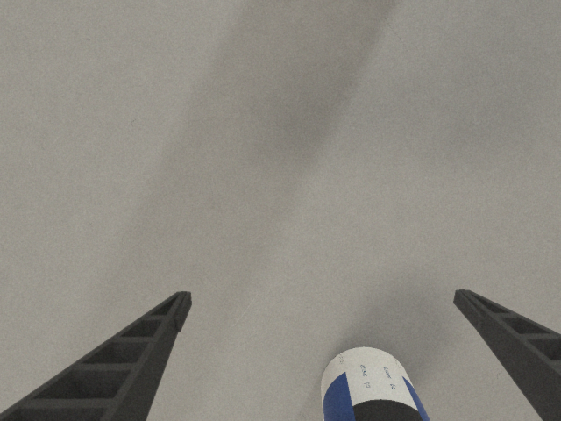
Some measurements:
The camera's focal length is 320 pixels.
depth reading for the spot at pixel (264,283): 240 mm
depth of the spot at pixel (397,114): 218 mm
lens-to-spot at pixel (532,164) distance: 215 mm
the spot at pixel (104,211) distance from lens: 243 mm
